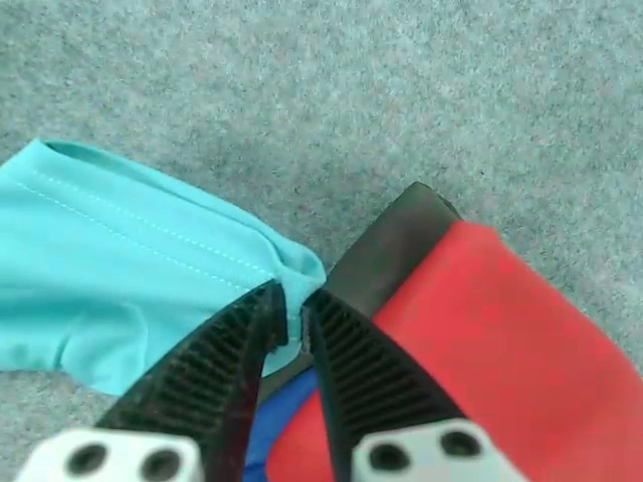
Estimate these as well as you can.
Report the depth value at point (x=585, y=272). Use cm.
27.2 cm
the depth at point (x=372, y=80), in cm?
22.8 cm
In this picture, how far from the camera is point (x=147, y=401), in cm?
8.7 cm
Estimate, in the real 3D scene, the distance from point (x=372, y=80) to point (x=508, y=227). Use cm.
11.2 cm
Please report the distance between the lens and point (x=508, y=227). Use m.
0.257 m
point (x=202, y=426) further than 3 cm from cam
Yes
